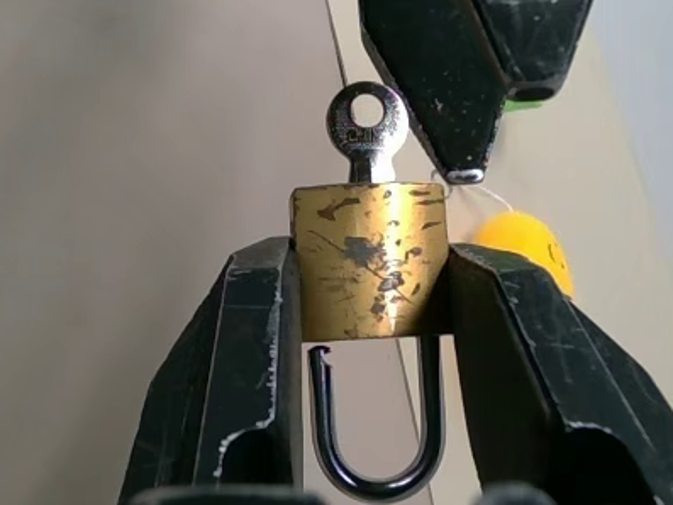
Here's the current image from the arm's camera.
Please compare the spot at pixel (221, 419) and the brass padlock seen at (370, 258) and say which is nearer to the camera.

the spot at pixel (221, 419)

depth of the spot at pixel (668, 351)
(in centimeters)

49.0 cm

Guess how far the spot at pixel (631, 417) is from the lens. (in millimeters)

66 mm

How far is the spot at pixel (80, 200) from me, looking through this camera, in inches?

7.3 in

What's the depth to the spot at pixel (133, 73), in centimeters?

21.0 cm

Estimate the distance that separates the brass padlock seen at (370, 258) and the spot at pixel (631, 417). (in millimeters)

46 mm

